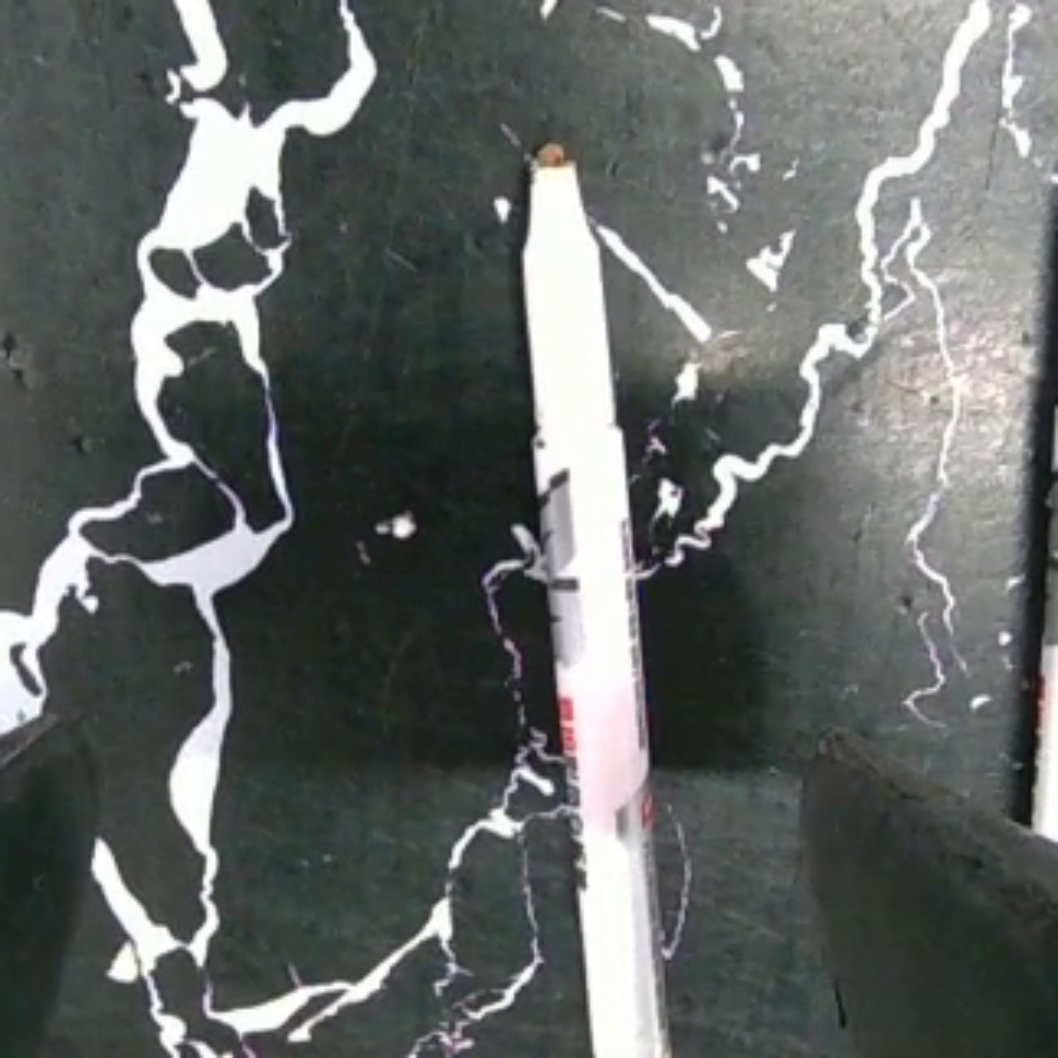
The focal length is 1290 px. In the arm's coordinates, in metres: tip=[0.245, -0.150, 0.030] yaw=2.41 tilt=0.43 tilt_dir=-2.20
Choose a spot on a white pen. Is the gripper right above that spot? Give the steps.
White pen: pixel (581, 456)
Where the gripper would land: (451, 674)
Gap right in the picture: about 0.015 m
Gap up in the picture: about 0.032 m
Picture right, in the arm's axes = (cos(yaw), sin(yaw)) = (cos(2.41), sin(2.41)) = (-0.744, 0.668)
Picture up, in the arm's axes = (-sin(yaw), cos(yaw)) = (-0.668, -0.744)
Move = gap right * picture right + gap up * picture up = 0.015 * (-0.744, 0.668) + 0.032 * (-0.668, -0.744) = (-0.033, -0.014) m
New position = tip + move = (0.245, -0.150) + (-0.033, -0.014) = (0.212, -0.164) m
Length of the move = sqrt((-0.033)^2 + (-0.014)^2) = 0.036 m
Lined up (within 0.02 m)? 0.036 >= 0.02, so no
